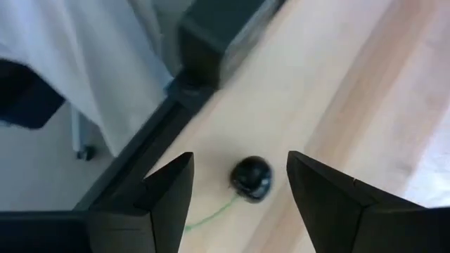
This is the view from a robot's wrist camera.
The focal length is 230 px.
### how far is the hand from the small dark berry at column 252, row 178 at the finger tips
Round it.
roughly 3 cm

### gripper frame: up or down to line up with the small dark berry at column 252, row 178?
down

